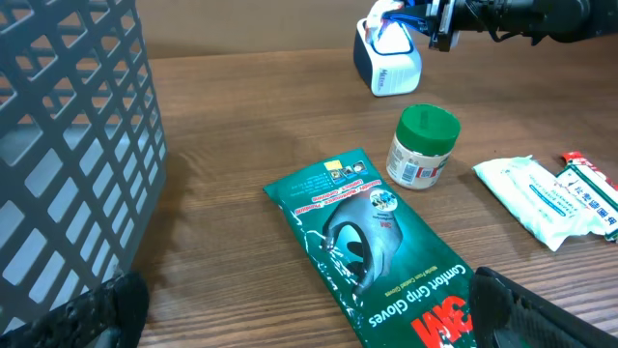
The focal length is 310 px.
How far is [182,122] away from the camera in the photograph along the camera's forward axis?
1.512 ft

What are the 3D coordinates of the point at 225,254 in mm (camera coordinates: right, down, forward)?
(-85, 80, 314)

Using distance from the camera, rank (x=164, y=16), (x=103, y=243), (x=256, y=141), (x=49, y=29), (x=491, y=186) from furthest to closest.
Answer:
(x=164, y=16), (x=256, y=141), (x=491, y=186), (x=103, y=243), (x=49, y=29)

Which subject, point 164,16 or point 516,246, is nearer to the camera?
point 516,246

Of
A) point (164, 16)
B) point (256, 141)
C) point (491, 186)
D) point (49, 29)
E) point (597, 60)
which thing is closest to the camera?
point (49, 29)

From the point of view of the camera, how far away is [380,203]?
13.78 inches

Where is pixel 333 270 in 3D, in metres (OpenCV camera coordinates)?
(0.022, 0.089, 0.292)

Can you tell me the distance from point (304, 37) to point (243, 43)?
0.399ft

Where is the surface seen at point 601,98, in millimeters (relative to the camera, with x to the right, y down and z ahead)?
(525, -138, 560)

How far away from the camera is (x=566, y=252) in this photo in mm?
333

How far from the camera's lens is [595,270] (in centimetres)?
32.0

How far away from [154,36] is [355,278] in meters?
0.56

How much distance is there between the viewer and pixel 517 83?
584 millimetres

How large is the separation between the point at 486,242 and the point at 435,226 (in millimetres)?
55

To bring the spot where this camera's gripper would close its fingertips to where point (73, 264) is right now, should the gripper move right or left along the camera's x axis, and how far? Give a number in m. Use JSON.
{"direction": "left", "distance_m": 0.145}

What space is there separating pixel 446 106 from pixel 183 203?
0.43 metres

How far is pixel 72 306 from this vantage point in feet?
0.22

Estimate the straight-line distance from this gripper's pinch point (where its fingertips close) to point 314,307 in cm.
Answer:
20.5

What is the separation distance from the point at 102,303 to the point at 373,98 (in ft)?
1.66

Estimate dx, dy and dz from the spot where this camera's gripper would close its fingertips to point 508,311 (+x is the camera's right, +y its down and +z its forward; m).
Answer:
(0.049, -0.001, -0.021)

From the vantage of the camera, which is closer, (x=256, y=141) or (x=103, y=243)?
(x=103, y=243)

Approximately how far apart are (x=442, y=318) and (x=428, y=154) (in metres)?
0.16

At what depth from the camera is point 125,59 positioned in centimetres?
24.4

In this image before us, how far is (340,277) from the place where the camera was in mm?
287

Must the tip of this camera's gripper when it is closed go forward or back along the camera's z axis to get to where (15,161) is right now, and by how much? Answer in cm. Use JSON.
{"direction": "forward", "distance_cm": 4.8}

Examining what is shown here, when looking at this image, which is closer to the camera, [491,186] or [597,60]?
[491,186]

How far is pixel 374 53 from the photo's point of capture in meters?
0.50
